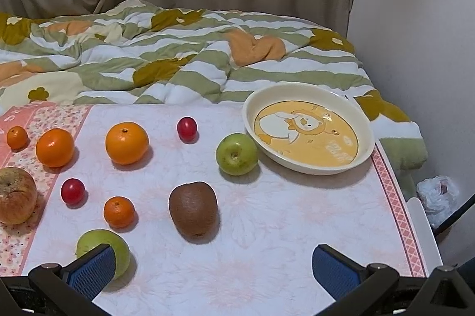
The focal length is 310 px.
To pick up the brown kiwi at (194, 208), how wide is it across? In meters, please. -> 0.052 m
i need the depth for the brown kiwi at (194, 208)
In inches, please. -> About 12.8 in.
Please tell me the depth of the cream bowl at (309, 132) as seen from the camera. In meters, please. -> It's 0.454 m away.
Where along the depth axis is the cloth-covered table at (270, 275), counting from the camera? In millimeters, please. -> 309 mm.
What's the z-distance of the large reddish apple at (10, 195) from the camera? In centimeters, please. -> It's about 30.4 cm away.
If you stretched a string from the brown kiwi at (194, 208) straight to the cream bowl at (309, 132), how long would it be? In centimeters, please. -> Estimated: 23.4 cm.
